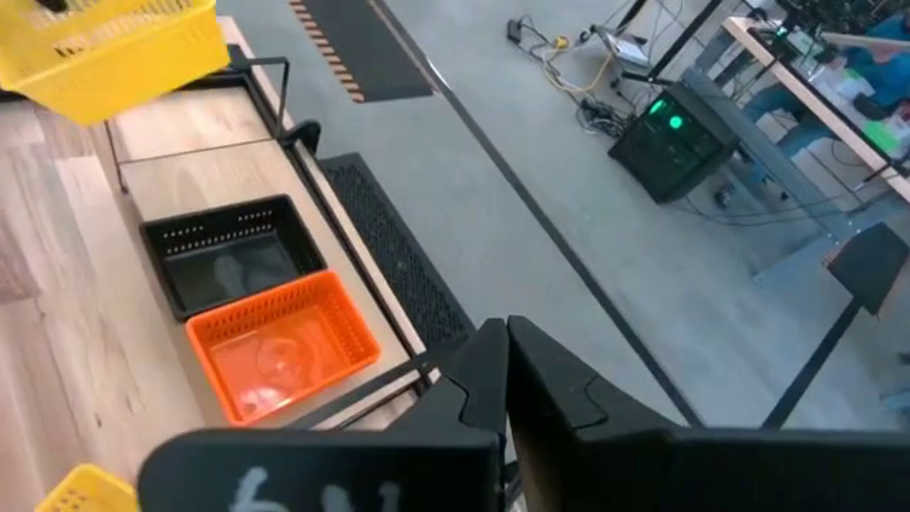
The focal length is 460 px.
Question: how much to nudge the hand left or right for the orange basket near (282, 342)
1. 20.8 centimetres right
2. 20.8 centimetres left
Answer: 2

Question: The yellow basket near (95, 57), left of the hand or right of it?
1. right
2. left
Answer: 2

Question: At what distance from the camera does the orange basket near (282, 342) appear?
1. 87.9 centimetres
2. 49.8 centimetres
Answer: 2

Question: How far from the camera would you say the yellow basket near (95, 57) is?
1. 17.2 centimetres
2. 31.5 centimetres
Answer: 2

